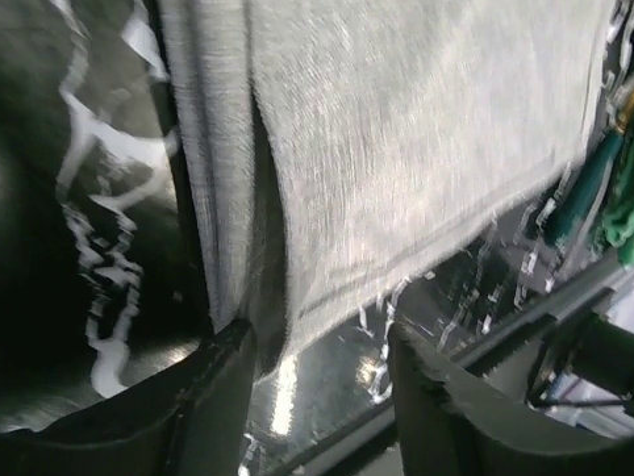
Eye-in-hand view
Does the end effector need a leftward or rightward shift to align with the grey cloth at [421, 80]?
Right.
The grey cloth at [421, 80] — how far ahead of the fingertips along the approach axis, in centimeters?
Approx. 7 cm.
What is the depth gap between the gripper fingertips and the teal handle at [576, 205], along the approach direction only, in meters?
Approx. 0.16 m.
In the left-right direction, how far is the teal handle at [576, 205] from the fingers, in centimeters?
Right: 16 cm.
